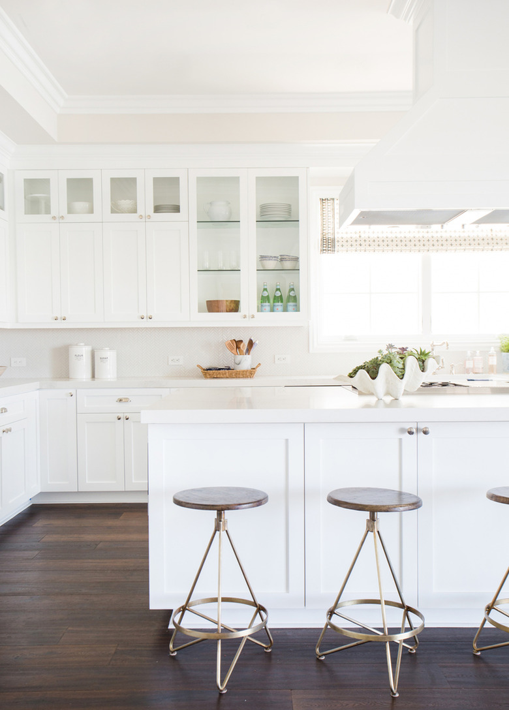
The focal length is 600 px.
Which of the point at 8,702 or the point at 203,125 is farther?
the point at 203,125

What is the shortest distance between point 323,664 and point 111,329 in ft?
10.7

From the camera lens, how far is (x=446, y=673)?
204 centimetres

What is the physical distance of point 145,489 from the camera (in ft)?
13.8

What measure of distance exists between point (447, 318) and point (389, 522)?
2.94m

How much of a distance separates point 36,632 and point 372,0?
330 cm

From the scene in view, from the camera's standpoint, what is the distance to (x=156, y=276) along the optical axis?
14.5ft

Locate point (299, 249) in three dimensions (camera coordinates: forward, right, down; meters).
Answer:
(4.46, 0.33, -0.78)

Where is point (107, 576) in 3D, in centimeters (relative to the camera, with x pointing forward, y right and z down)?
(290, -71, 107)

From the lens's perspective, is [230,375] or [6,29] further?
[230,375]

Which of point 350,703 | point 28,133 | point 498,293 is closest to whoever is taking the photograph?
point 350,703

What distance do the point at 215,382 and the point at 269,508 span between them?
76.5 inches

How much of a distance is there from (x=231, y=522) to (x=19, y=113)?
2883mm

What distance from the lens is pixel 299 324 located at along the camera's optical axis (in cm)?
447

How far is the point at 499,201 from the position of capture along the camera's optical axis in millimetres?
2752

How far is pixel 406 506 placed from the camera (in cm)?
196

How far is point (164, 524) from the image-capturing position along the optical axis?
2.35 metres

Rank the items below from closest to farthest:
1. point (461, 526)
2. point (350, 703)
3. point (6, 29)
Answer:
point (350, 703) → point (461, 526) → point (6, 29)

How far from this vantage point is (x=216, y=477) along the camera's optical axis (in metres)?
2.36

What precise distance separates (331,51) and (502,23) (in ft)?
4.01

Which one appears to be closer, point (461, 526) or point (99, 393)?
point (461, 526)

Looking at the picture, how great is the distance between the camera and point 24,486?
3.92m

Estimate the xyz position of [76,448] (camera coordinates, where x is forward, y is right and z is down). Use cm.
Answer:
(420, -124, 65)
